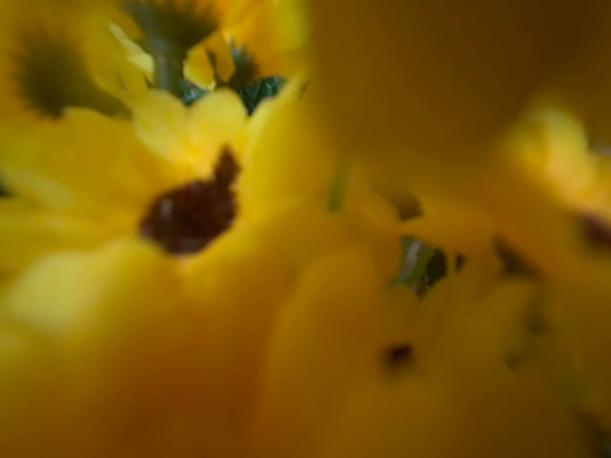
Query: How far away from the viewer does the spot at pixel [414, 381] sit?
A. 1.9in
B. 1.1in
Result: A. 1.9in
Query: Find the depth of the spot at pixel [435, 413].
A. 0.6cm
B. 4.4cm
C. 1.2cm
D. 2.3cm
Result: B. 4.4cm
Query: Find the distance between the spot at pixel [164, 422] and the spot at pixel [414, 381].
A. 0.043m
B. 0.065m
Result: A. 0.043m
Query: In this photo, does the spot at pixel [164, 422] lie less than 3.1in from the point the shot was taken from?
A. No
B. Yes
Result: B. Yes
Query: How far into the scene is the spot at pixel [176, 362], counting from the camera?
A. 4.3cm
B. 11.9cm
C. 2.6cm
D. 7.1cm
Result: A. 4.3cm
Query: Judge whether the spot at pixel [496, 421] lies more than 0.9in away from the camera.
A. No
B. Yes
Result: B. Yes
